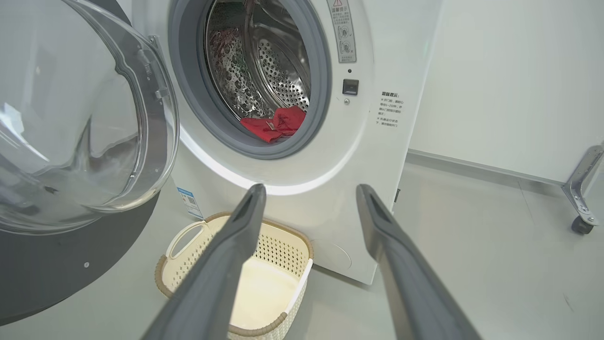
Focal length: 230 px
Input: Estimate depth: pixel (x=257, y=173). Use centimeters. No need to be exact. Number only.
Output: 48
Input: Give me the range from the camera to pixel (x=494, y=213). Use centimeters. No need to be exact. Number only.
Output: 71
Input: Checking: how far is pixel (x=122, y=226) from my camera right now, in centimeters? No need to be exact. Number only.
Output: 34
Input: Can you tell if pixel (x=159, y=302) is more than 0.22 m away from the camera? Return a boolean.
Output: true
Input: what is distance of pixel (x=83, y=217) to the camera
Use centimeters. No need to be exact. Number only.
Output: 25
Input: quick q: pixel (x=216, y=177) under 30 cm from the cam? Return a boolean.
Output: false
